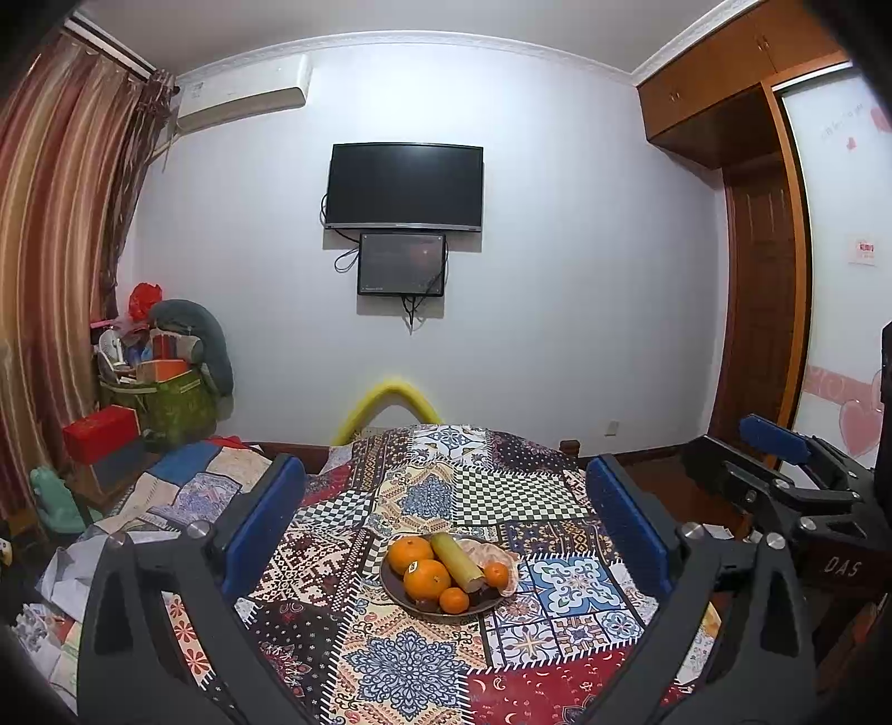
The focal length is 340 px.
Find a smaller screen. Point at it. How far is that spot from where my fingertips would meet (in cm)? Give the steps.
Where the fingertips would meet: pixel (446, 449), depth ≈ 13.1 cm
Smaller screen: pixel (402, 265), depth ≈ 150.4 cm
Forward = object depth - fingertip depth = 150.4 - 13.1 = 137.3 cm
Right of the fingertips ≈ -20.3 cm
Down from the fingertips ≈ -46.2 cm
Straight-line distance = √(forward² + right² + down²) = √(137.3² + (-20.3)² + (-46.2)²) = 146.3 cm
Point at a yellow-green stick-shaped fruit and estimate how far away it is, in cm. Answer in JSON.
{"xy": [456, 561], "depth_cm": 39.0}
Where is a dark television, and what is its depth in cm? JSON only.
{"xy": [405, 187], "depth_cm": 143.8}
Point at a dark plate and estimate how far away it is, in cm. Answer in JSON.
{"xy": [397, 591], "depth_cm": 38.5}
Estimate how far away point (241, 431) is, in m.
1.641
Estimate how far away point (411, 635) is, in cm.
31.3
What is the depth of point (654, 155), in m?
1.559
